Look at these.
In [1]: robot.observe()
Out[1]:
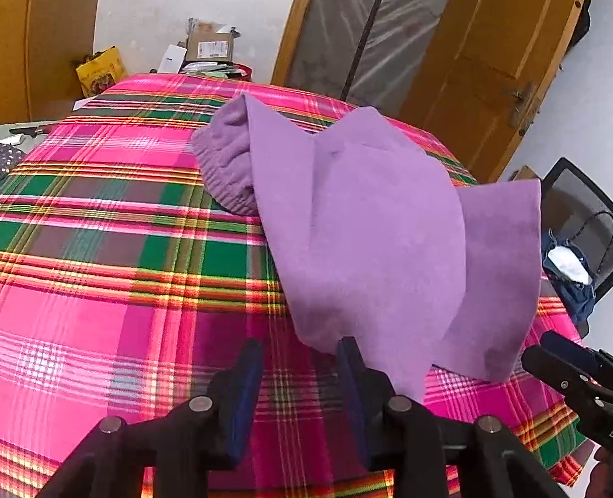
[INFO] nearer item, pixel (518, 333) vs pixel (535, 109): pixel (518, 333)
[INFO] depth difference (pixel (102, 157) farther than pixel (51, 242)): 10.0 centimeters
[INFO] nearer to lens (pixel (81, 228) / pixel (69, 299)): pixel (69, 299)
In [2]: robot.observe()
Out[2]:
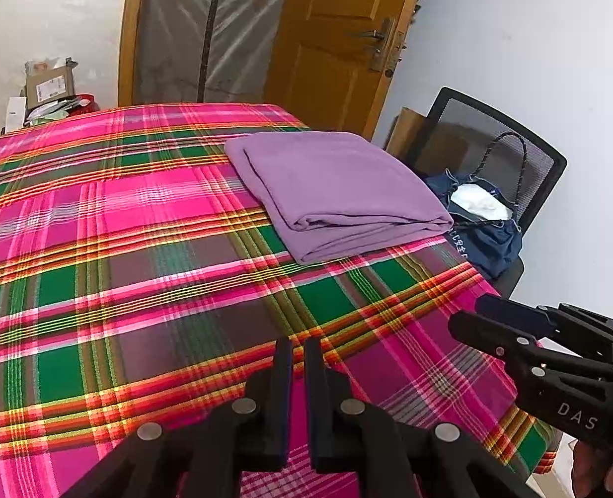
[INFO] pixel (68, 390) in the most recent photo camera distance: 12.0 centimeters
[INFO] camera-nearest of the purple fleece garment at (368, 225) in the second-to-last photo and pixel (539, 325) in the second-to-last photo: the purple fleece garment at (368, 225) in the second-to-last photo
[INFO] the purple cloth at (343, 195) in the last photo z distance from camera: 27.3 centimeters
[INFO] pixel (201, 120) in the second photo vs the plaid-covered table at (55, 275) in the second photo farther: pixel (201, 120) in the second photo
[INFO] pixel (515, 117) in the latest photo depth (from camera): 68.3 centimeters
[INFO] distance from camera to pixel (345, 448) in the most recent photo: 6.2 centimeters
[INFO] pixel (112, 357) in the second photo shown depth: 14.6 centimeters
